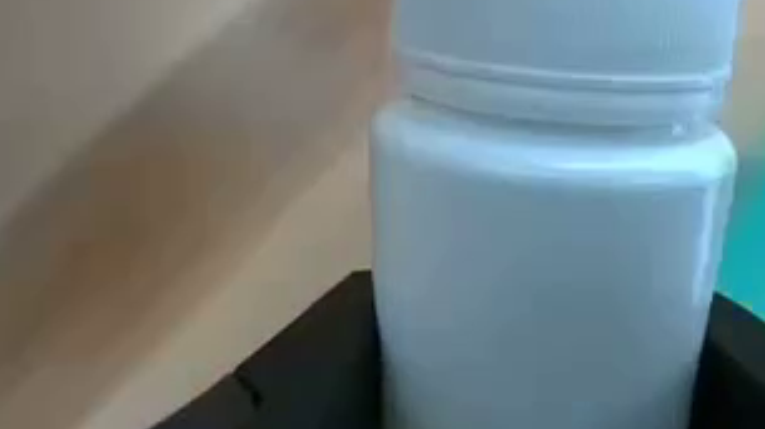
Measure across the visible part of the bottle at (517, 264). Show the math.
Real size ≈ 3.4 cm
Edge pixels: (375, 257), (713, 275)
Size in the image = √((713 − 375)² + (275 − 257)²) = 338 px
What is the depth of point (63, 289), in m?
0.17
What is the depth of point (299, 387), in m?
0.07
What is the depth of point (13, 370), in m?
0.17
